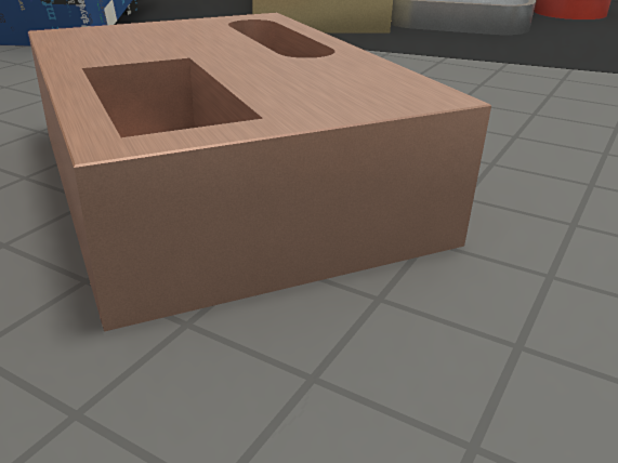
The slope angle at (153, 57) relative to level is 2°.
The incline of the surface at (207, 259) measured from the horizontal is 90°.
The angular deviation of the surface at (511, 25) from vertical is 0°.
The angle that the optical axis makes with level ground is 29°.
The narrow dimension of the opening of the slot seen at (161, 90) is 0.042 metres.
